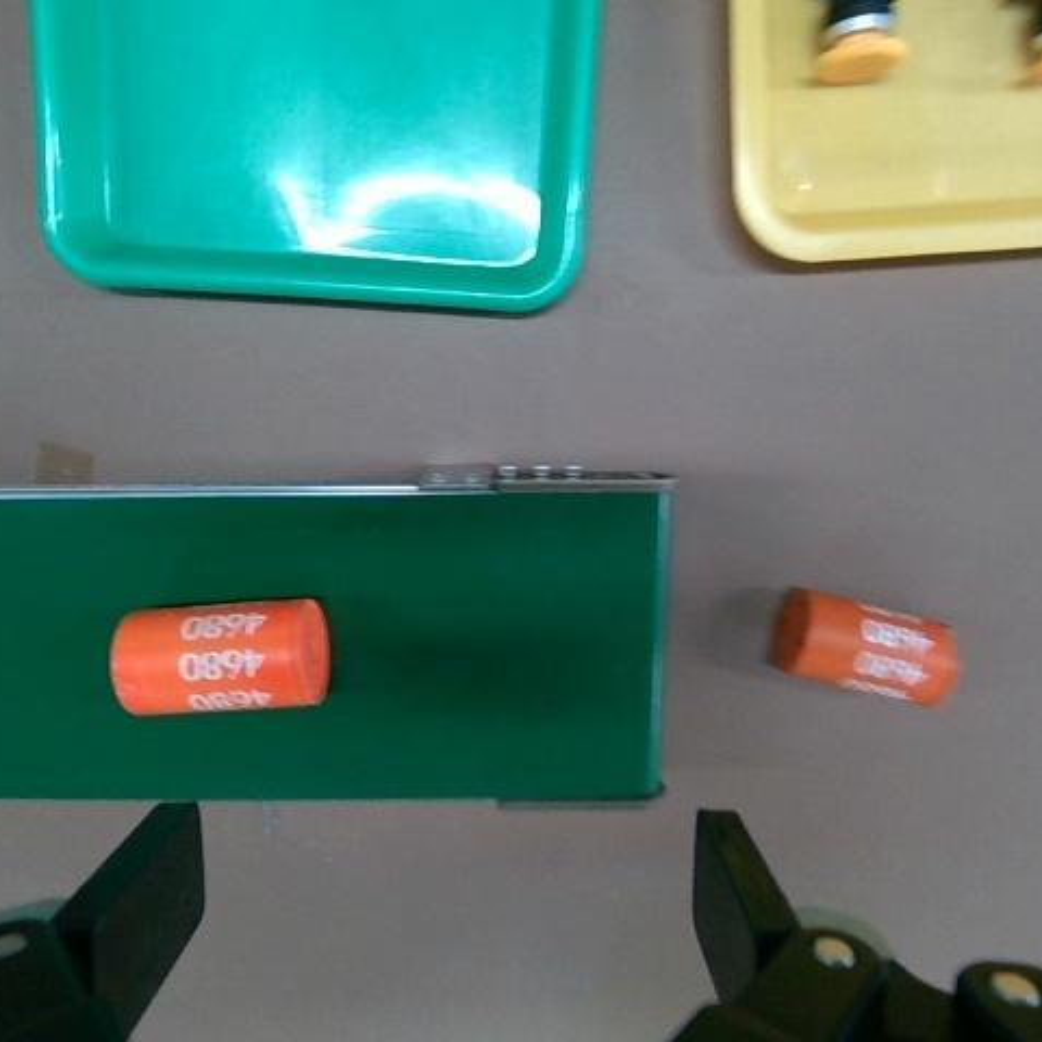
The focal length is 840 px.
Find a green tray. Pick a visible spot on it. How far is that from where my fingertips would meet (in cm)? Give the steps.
Where the fingertips would meet: at (456, 830), depth ≈ 16.4 cm
Green tray: at (311, 131), depth ≈ 40.0 cm
Forward = object depth - fingertip depth = 40.0 - 16.4 = 23.6 cm
Right of the fingertips ≈ -8.5 cm
Down from the fingertips ≈ -24.8 cm
Straight-line distance = sqrt(forward^2 + right^2 + down^2) = sqrt(23.6^2 + (-8.5)^2 + (-24.8)^2) = 35.3 cm
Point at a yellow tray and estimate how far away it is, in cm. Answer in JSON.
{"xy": [962, 205], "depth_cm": 40.4}
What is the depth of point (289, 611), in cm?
36.4
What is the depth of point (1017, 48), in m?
0.392
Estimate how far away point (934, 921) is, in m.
0.492
